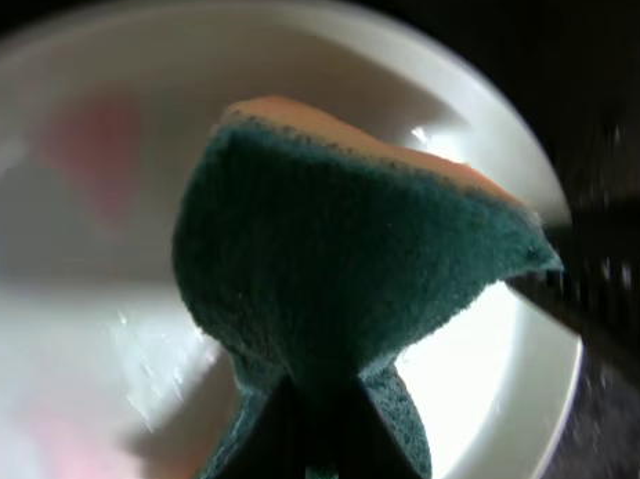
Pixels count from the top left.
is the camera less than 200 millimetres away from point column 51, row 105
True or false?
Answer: True
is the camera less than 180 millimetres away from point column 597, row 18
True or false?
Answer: True
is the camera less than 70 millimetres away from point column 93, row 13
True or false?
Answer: False
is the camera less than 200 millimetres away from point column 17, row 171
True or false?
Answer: True
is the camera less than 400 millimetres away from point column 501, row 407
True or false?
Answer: True
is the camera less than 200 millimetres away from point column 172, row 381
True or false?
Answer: True
